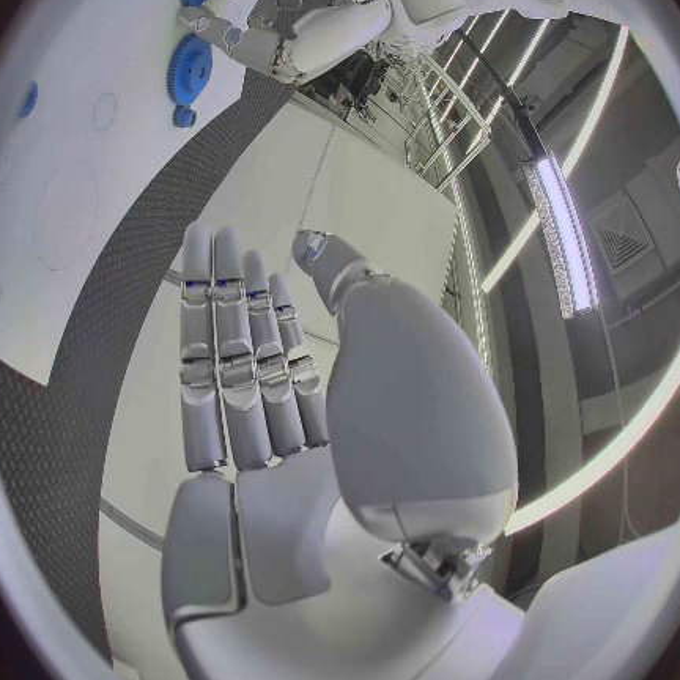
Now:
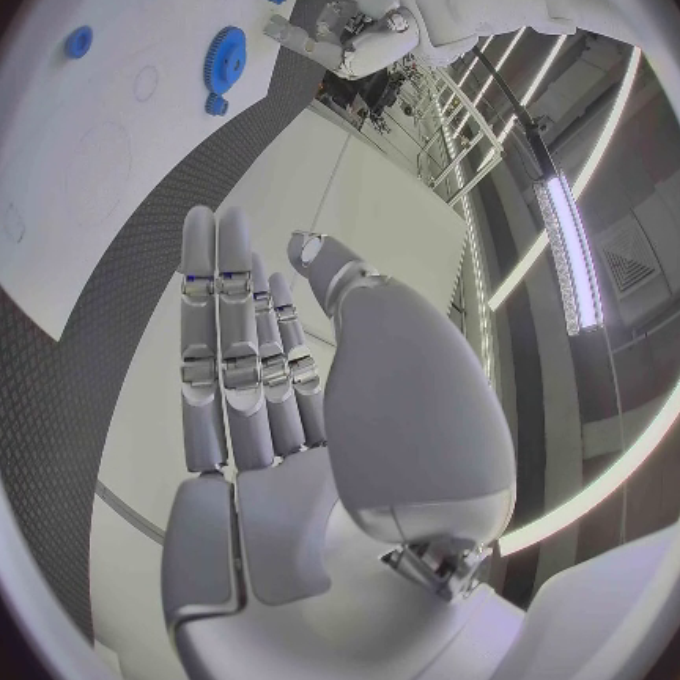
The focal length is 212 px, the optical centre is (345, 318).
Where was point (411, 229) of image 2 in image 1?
[401, 217]
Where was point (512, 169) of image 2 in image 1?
[501, 150]
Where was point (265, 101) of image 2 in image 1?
[239, 103]
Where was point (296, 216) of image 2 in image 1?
[283, 214]
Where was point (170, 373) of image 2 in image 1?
[168, 382]
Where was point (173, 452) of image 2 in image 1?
[175, 463]
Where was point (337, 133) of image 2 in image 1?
[321, 125]
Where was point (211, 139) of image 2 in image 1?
[183, 151]
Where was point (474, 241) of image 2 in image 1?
[465, 224]
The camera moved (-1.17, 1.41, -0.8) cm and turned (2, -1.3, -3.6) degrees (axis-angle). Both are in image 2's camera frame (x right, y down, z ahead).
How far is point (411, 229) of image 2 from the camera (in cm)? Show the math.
In image 1: (401, 217)
Lens distortion: too large to triangulate
Depth ≈ 108.8 cm
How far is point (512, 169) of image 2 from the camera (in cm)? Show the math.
In image 1: (501, 150)
Lens distortion: too large to triangulate
Depth ≈ 186.9 cm
